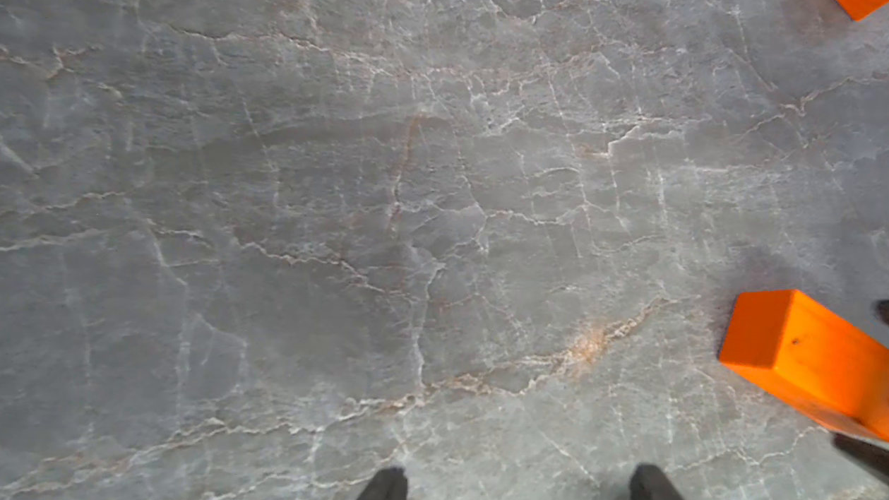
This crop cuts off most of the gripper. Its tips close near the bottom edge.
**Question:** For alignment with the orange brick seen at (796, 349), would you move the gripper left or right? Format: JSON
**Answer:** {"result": "right"}

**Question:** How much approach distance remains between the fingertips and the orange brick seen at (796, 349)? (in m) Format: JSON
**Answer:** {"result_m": 0.068}

